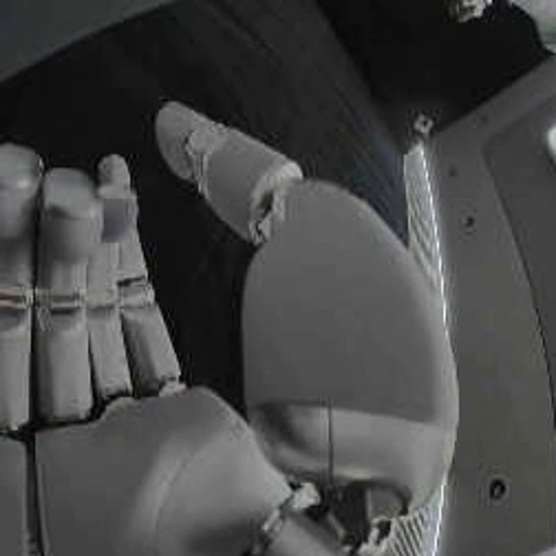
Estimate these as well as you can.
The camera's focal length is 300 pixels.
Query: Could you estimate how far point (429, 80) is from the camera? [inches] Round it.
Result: 112 in.
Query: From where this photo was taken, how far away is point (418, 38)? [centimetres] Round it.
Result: 254 cm.
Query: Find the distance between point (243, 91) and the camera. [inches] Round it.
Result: 48 in.
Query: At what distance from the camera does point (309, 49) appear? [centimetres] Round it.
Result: 191 cm.
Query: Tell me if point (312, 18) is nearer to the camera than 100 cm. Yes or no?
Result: No.
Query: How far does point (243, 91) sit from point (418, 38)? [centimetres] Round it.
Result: 243 cm.
